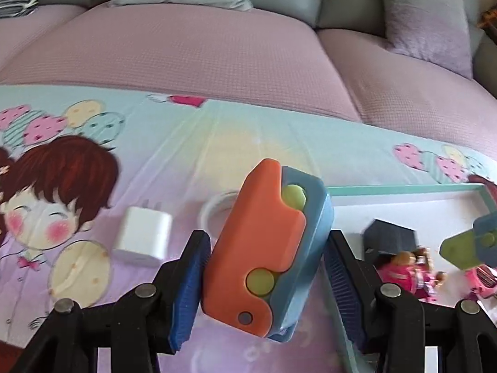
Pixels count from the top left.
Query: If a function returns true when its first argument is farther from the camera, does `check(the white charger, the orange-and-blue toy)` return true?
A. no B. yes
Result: B
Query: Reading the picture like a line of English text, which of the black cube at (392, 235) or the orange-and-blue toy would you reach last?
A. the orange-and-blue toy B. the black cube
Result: B
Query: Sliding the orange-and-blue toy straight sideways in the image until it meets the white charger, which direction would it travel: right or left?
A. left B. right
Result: A
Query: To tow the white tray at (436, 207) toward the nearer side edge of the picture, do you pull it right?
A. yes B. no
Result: A
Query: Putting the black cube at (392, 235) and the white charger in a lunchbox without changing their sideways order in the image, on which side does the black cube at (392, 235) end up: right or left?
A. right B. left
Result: A
